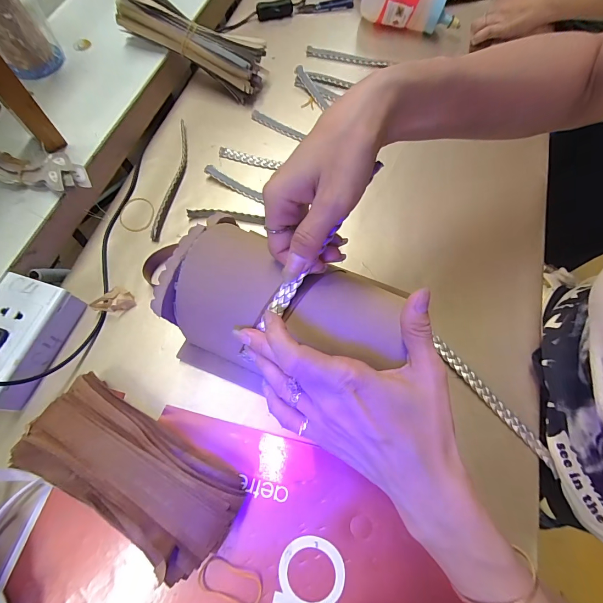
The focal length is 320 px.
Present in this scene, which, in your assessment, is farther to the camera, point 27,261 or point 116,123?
point 116,123

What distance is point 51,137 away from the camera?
14.61 inches

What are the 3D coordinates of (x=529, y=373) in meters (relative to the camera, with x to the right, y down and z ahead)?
(0.237, 0.075, 0.329)

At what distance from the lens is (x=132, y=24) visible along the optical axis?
425 millimetres

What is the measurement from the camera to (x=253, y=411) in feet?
1.029

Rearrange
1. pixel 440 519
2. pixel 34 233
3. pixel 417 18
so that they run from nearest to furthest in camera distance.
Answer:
pixel 440 519 → pixel 34 233 → pixel 417 18

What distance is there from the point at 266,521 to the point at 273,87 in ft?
1.808

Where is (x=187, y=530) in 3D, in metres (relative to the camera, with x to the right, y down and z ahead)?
(-0.087, 0.176, 0.243)

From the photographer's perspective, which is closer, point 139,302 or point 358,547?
point 358,547

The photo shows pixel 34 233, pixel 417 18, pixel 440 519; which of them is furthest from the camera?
pixel 417 18

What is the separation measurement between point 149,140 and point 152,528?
0.450 meters

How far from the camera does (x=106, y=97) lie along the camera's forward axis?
1.425ft

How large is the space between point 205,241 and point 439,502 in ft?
0.776

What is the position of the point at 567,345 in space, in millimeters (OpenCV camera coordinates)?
(244, 41, 290)

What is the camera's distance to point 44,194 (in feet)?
1.187

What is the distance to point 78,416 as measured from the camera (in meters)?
0.270

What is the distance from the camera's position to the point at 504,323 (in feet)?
1.159

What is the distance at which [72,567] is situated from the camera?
0.264 m

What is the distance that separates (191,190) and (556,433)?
47.6cm

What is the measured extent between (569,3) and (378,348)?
0.528 metres

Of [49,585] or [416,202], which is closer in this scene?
[49,585]

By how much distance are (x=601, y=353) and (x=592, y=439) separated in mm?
103

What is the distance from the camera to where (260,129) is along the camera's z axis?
0.448 m
